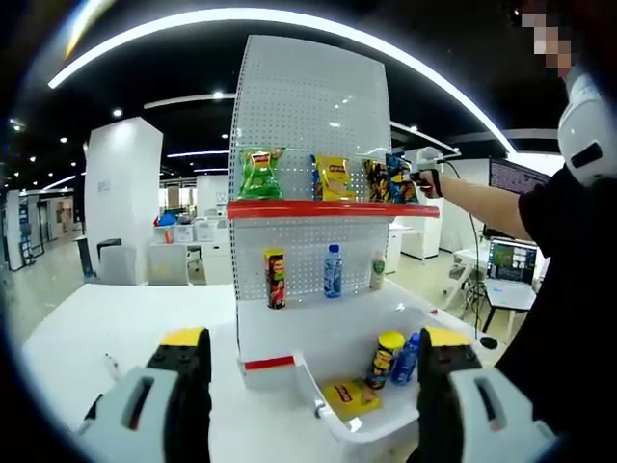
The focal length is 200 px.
nearer to lens (the point at [315, 154] / the point at [228, 113]): point at [315, 154]
the point at [311, 60] distance from lens (feet): 2.2
lens-to-point at [212, 73] distance (feet): 5.6
the point at [321, 95] → the point at [311, 60] length (feet): 0.7
